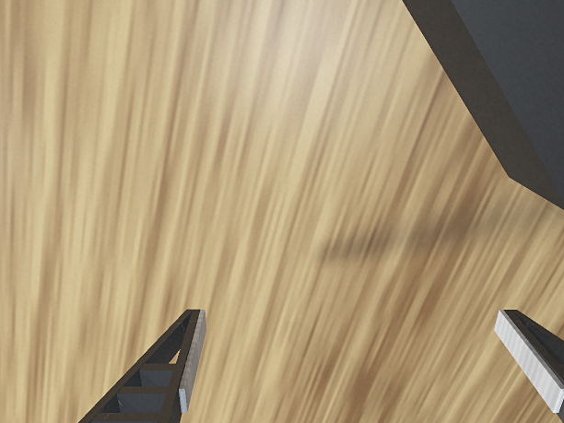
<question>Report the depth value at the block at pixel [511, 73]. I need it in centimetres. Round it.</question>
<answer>approximately 9 cm</answer>
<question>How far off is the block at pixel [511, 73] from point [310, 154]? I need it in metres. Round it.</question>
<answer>approximately 0.05 m</answer>
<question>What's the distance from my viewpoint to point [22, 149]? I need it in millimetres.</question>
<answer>approximately 117 mm</answer>
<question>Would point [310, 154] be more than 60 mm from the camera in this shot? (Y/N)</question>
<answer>Y</answer>
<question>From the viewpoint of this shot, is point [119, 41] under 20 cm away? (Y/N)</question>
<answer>Y</answer>
